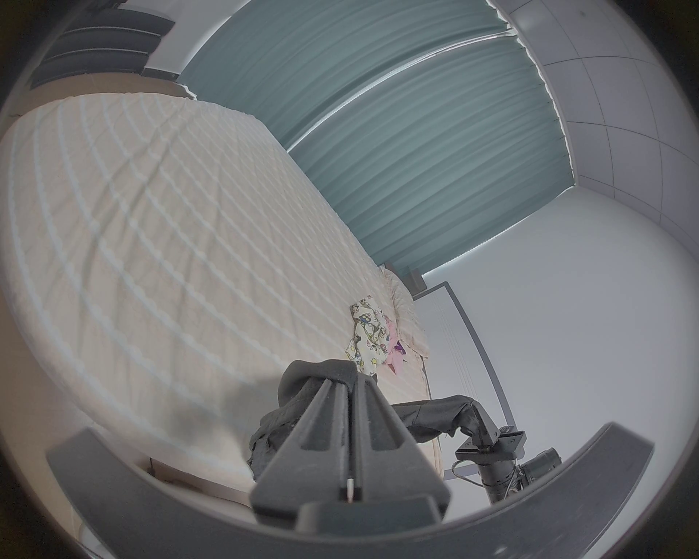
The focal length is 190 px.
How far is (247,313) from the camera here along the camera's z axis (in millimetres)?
377

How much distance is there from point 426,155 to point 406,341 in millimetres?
1488

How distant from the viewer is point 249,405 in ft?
0.901

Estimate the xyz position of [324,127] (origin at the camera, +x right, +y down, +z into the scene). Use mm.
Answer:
(-203, -1245, 1275)

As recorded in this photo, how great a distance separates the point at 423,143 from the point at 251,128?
1.296 meters

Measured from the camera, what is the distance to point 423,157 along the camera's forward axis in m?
1.358

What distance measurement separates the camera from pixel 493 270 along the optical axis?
1423 mm

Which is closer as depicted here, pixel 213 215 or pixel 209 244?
pixel 209 244

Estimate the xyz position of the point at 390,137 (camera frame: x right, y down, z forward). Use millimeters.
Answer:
(337, -1158, 1297)

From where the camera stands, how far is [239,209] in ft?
1.637

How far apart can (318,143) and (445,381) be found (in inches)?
79.69

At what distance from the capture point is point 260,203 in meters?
0.604

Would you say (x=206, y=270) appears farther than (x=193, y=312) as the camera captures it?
Yes

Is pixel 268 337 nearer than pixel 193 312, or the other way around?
pixel 193 312

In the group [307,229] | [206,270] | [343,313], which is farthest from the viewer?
[307,229]

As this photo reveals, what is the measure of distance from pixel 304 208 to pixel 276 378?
79.0cm

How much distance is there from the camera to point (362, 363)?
618mm

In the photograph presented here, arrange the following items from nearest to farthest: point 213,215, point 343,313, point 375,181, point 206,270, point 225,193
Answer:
point 206,270 < point 213,215 < point 225,193 < point 343,313 < point 375,181

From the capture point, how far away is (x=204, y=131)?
0.471 meters

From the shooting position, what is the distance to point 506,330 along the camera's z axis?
3.353 feet

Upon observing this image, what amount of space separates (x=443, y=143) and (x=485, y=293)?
1.303m

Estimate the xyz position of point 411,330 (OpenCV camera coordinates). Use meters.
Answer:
(0.398, 0.326, 1.154)

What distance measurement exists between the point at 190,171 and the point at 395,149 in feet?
4.902
